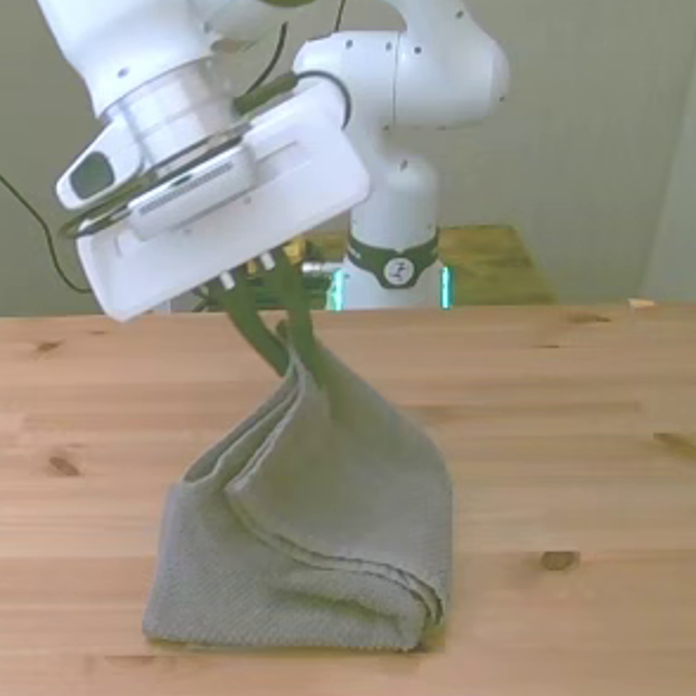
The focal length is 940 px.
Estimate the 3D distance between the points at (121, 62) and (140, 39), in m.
0.018
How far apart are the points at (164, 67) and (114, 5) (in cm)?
4.5
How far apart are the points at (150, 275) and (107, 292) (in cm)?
3.2
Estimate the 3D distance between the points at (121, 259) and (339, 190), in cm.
15.2
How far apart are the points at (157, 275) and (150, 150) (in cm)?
8.6
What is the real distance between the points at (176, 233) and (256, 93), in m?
0.104
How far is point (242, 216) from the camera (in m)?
0.614
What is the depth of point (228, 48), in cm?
65.3
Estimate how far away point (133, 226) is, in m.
0.627
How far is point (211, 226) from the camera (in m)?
0.618
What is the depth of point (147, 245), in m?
0.627
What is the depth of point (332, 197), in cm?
60.3
